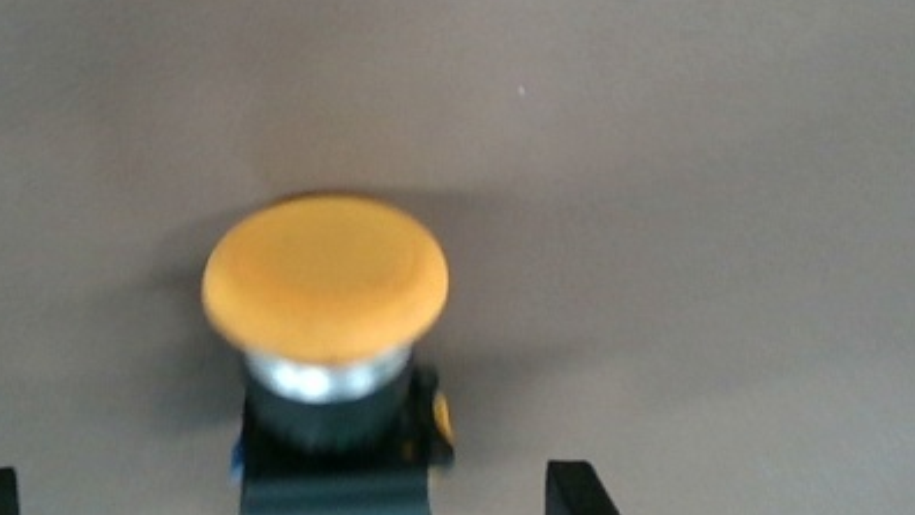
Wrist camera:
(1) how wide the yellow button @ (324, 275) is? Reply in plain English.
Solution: The real-world width of the yellow button @ (324, 275) is close to 3.8 centimeters.
